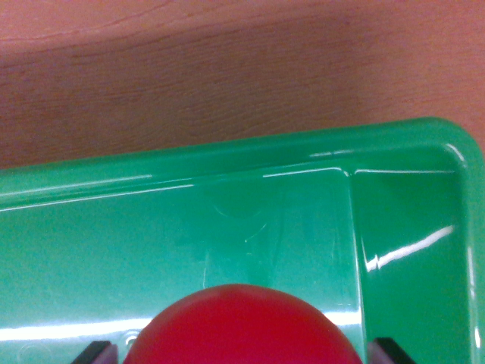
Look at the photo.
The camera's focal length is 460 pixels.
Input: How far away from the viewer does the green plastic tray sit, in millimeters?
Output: 295 millimetres
